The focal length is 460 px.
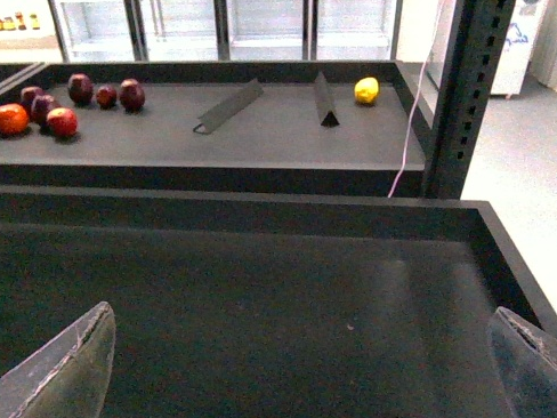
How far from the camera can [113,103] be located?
4.520 feet

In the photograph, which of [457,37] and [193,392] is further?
[457,37]

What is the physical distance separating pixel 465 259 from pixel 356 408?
355mm

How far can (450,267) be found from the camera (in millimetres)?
748

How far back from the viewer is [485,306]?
673 millimetres

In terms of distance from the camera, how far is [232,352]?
0.597m

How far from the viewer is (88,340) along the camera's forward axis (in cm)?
8.3

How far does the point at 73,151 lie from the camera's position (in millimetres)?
1118

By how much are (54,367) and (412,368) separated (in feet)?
1.886

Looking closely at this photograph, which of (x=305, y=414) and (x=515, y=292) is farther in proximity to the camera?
(x=515, y=292)

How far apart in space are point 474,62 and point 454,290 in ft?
1.113

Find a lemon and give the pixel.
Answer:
[366, 90]

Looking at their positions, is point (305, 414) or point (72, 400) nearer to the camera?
point (72, 400)

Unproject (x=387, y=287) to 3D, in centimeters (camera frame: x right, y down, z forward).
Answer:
(16.9, 12.2, 70.9)

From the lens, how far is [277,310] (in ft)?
2.177

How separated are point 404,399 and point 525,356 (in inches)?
19.88

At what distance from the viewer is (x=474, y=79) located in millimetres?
677

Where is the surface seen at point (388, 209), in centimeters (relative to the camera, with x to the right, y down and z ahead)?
(18.7, 0.1, 78.1)
